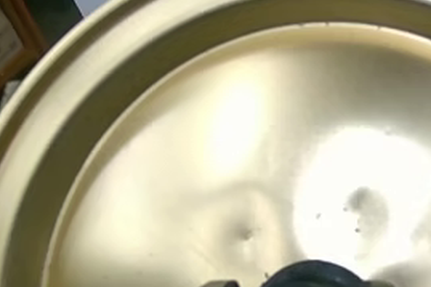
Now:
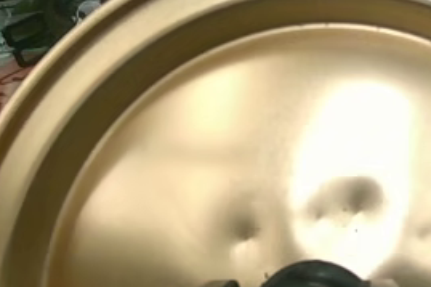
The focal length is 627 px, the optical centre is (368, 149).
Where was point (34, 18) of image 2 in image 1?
out of view
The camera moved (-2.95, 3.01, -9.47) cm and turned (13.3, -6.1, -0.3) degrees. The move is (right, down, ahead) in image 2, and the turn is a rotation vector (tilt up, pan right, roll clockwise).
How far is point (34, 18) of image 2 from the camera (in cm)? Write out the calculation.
In image 1: out of view, so can't triangulate
Estimated depth ≈ 234.3 cm
